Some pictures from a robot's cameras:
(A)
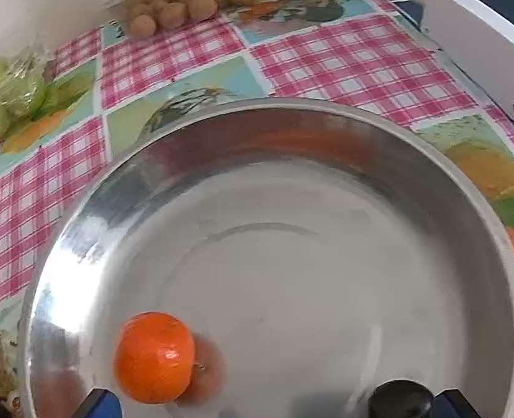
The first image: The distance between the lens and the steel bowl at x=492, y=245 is 13.8 centimetres.
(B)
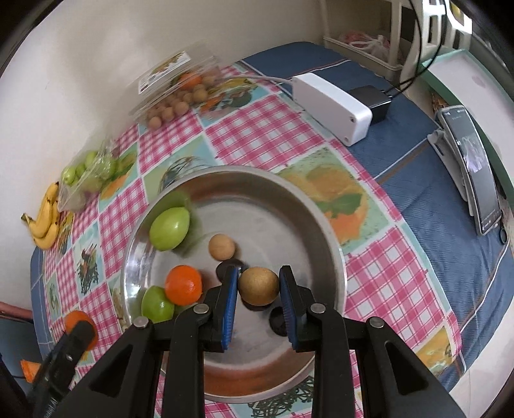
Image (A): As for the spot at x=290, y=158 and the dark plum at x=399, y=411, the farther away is the spot at x=290, y=158.
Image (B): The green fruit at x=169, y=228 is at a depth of 19.3 centimetres.
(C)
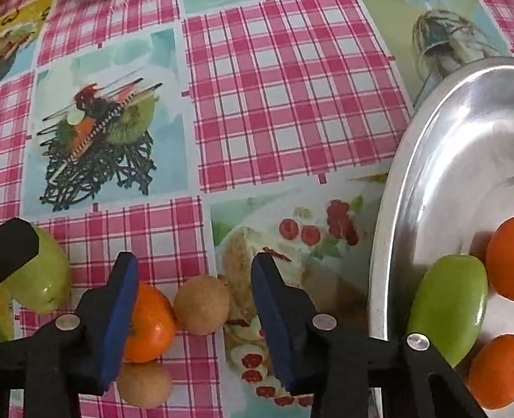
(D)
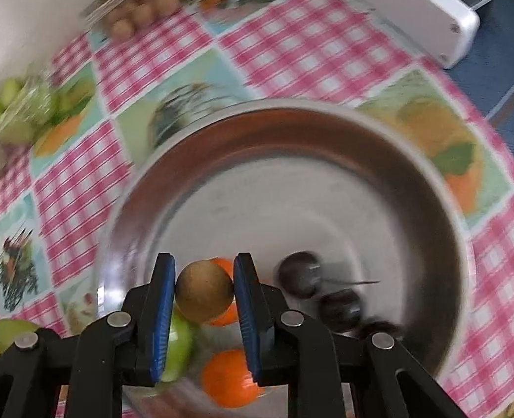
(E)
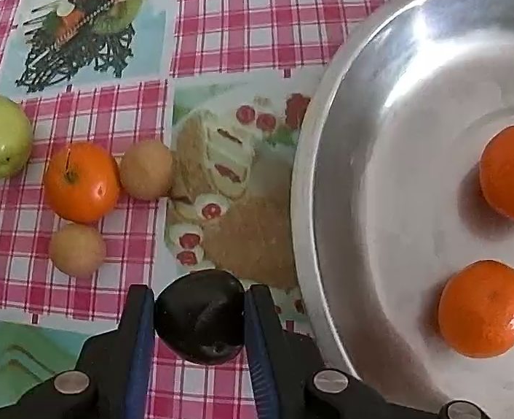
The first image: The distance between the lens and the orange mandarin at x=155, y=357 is 13.9 centimetres.
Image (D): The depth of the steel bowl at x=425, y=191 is 15.3 centimetres.
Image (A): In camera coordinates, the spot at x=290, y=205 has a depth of 20.3 centimetres.
